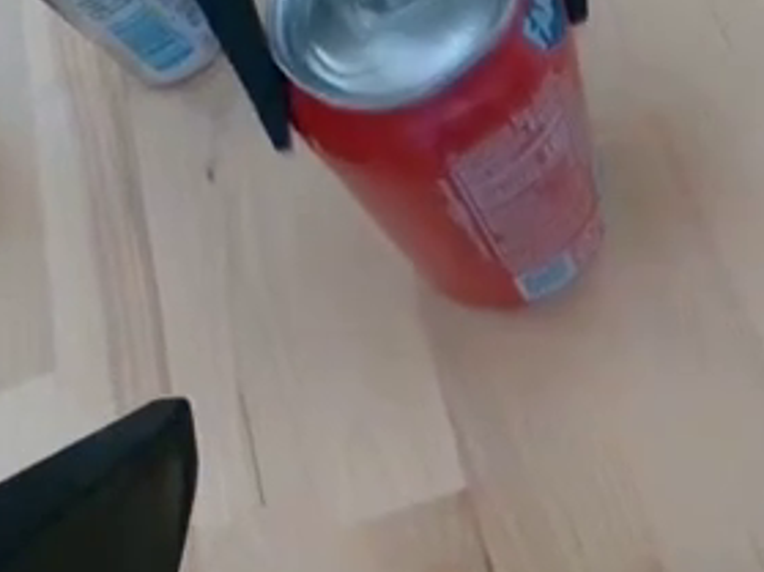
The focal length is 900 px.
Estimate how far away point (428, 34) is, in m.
0.176
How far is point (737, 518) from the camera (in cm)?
24.5
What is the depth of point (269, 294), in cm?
31.6
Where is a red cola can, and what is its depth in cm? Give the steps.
Location: (417, 12)
Opposite edges: (304, 137), (575, 59)
Apparent span = √((575 - 304)² + (137 - 59)²) = 282 px
Real span ≈ 6.0 cm
Distance = focal length × real span / apparent span = 900 × 6.0 / 282 = 19.1 cm
